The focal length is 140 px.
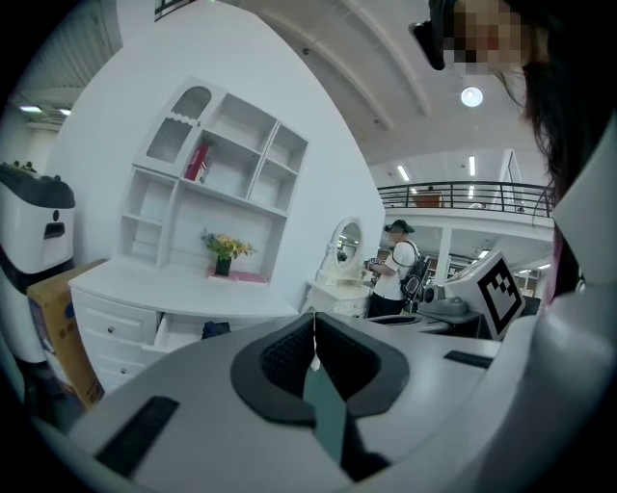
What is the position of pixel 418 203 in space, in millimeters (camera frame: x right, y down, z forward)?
(3370, -1261, 3854)

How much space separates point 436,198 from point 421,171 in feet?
5.23

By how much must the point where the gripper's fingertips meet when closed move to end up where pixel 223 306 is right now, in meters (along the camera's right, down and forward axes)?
(-0.382, 0.216, 0.428)

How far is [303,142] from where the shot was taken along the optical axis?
1.01 meters

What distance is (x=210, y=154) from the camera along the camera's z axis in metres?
0.70

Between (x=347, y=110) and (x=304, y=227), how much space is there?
540.3 centimetres

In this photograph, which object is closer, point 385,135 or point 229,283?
point 229,283

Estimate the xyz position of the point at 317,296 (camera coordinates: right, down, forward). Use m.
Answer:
(0.065, 0.506, 1.355)

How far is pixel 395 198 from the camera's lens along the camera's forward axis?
4.35 m

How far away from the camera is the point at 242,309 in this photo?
1.889 ft

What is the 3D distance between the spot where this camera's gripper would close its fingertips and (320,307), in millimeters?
1307

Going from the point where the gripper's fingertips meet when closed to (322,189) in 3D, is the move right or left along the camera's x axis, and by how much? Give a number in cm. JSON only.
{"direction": "right", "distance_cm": 11.3}

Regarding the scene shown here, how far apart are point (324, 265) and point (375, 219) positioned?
1282 millimetres

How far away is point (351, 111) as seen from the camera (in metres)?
3.95

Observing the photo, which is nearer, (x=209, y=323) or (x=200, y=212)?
(x=209, y=323)

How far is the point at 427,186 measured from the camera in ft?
12.94

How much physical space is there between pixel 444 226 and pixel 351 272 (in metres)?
3.14

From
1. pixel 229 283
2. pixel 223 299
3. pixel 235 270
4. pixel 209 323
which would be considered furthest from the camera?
pixel 235 270

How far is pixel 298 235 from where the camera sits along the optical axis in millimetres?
1356

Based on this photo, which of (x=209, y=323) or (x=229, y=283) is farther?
(x=229, y=283)

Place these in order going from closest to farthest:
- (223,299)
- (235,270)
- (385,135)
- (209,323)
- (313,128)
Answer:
(209,323) → (223,299) → (235,270) → (313,128) → (385,135)

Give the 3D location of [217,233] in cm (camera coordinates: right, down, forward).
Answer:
(-66.6, -7.4, 93.3)

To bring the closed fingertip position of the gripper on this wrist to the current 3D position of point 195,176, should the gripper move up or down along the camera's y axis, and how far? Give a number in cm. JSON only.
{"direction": "up", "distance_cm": 44.5}

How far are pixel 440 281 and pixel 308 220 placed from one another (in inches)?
139.56

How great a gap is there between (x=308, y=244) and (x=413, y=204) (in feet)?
14.40

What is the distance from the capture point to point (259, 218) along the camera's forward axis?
111.4 cm

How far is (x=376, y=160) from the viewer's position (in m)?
4.94
